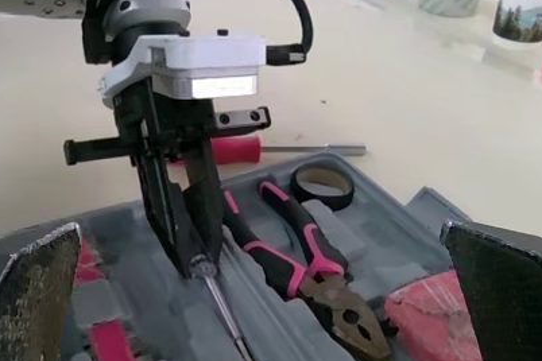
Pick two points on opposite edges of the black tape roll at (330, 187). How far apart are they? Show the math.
Physical size ≈ 4.2 cm
Opposite edges: (291, 177), (354, 193)
Size in pixels = √((354 − 291)² + (193 − 177)²) = 65 px
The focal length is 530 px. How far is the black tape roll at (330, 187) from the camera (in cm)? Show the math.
Depth = focal length × physical size / size in pixels = 530 × 4.2 / 65 = 34.2 cm
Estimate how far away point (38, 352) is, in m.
0.078
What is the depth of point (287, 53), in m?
0.256
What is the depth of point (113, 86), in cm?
27.7
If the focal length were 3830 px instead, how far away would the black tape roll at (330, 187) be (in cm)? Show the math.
Depth = focal length × physical size / size in pixels = 3830 × 4.2 / 65 = 247.5 cm
